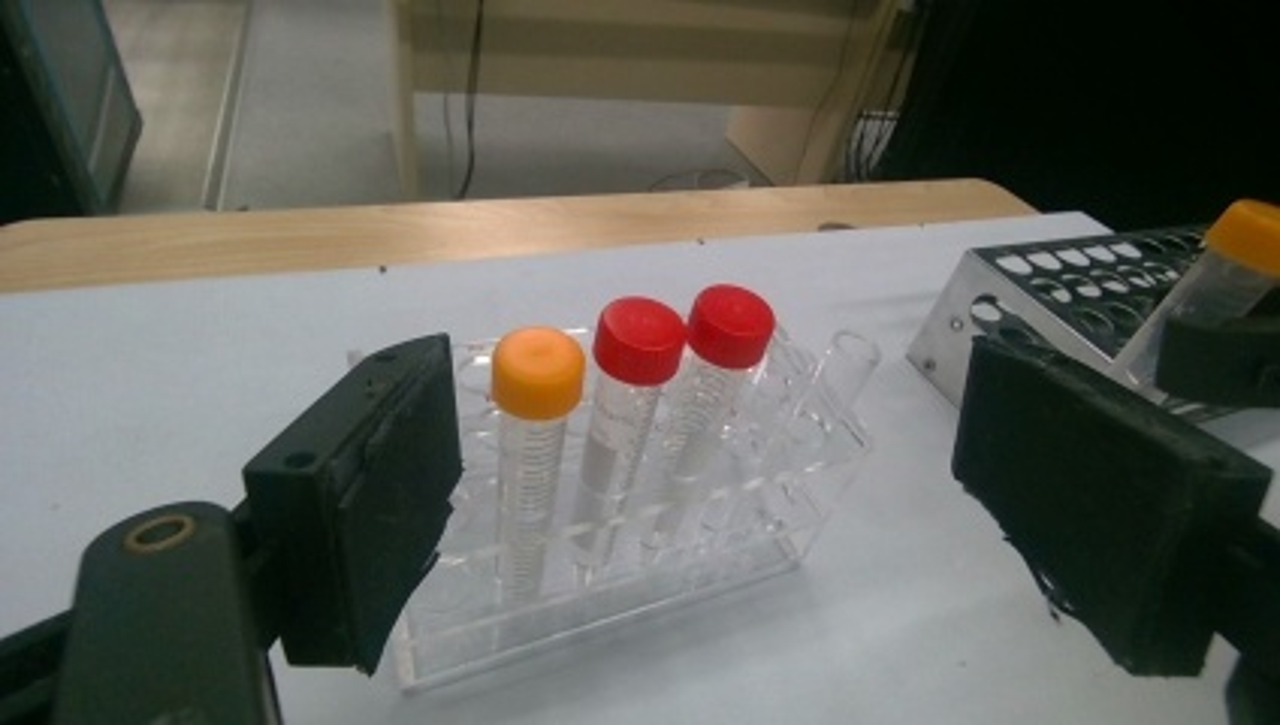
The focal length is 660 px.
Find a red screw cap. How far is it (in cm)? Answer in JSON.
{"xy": [638, 348], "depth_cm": 14.7}
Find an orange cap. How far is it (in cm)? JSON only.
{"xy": [538, 360], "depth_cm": 14.5}
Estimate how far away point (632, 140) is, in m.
2.265
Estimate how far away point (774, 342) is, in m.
0.245
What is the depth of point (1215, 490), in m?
0.064
